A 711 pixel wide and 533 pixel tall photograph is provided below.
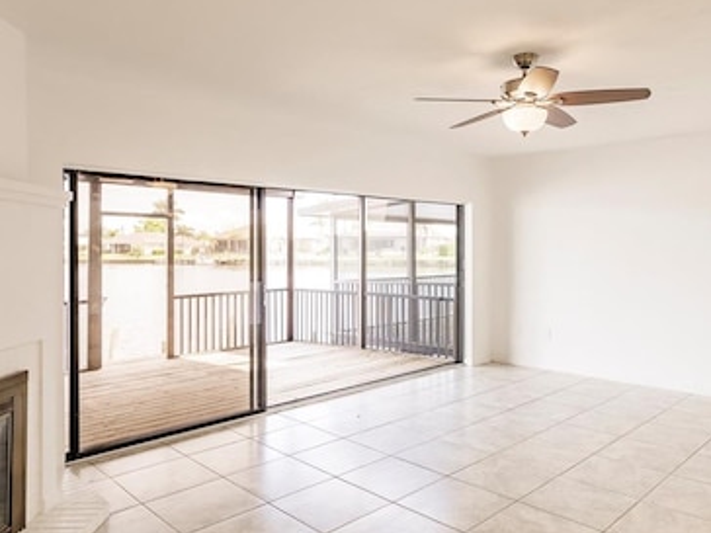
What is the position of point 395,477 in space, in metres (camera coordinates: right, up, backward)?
(0.28, -1.40, -3.65)

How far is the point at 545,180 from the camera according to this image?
6.45 m

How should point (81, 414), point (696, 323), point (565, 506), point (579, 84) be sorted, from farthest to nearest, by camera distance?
point (696, 323) → point (81, 414) → point (579, 84) → point (565, 506)

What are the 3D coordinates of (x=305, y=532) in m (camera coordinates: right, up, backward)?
(-0.26, -1.43, -2.99)

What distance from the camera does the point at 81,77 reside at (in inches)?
145

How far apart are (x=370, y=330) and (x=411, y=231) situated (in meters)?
1.60

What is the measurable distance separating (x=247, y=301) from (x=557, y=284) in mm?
3714

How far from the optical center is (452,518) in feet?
10.1

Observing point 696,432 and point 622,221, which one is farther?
point 622,221

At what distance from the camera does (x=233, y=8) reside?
273cm

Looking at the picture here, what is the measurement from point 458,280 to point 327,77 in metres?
3.90

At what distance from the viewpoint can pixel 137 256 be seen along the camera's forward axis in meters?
4.66

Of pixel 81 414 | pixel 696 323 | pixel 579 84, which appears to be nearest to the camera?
pixel 579 84

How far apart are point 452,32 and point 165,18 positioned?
153 cm

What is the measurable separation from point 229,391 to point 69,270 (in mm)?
1952

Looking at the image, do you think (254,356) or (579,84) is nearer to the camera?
(579,84)

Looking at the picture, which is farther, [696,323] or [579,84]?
[696,323]

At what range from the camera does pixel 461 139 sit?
19.0 ft

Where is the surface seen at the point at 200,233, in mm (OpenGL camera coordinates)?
(-1355, 301, -4885)

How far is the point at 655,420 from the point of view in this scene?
4630mm

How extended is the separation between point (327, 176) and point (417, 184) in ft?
4.39

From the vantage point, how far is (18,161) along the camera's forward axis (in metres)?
3.10

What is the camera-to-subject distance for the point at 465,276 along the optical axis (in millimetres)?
6890
